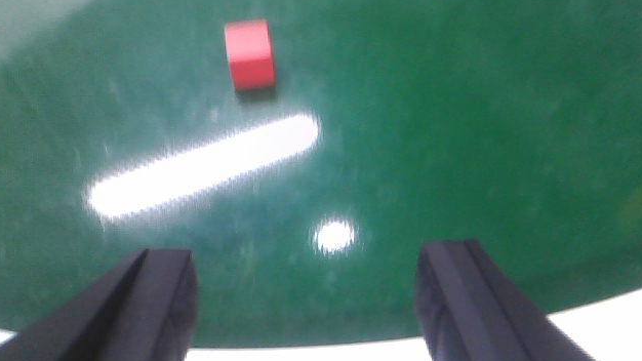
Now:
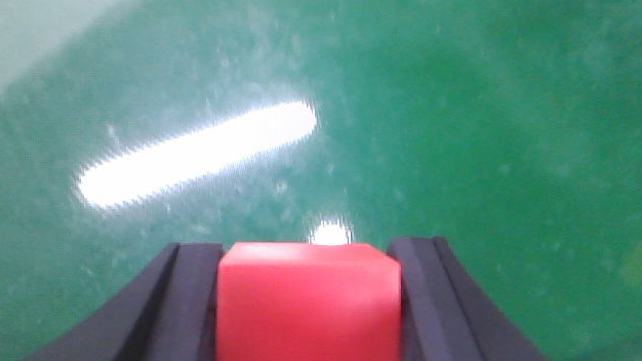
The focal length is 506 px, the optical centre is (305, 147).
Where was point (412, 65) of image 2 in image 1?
[401, 24]
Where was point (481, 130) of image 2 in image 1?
[470, 77]
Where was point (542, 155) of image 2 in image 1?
[529, 95]
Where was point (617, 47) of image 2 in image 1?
[595, 0]
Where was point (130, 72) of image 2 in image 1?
[132, 42]
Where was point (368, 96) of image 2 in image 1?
[361, 53]
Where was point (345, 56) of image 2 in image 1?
[336, 20]
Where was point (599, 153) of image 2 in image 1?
[583, 91]
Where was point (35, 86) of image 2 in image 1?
[40, 58]
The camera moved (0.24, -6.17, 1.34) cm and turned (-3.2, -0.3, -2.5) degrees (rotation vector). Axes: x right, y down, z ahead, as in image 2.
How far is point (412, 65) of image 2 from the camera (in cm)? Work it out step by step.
Same point in image 1: (401, 24)
Lens distortion: small
With the camera's turn undone = (401, 24) rotated by (3.2, 0.3, 2.5) degrees = (411, -2)
Shift in y = -2 − 65 = -67 px
Pixels from centre = -2 − 147 = -149 px
Depth = (focal length × move down − pixels from centre × move ahead) ÷ shift = (506 × (-6.17) − (-149) × 1.34) ÷ (-67) = (-3122.02 − (-199.66)) ÷ (-67) = -2922.36 ÷ (-67) = 43.6 cm
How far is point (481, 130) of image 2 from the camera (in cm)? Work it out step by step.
Same point in image 1: (470, 77)
Lens distortion: small
With the camera's turn undone = (470, 77) rotated by (3.2, 0.3, 2.5) degrees = (478, 55)
Shift in y = 55 − 130 = -75 px
Pixels from centre = 55 − 147 = -92 px
Depth = (focal length × move down − pixels from centre × move ahead) ÷ shift = (506 × (-6.17) − (-92) × 1.34) ÷ (-75) = (-3122.02 − (-123.28)) ÷ (-75) = -2998.74 ÷ (-75) = 40.0 cm
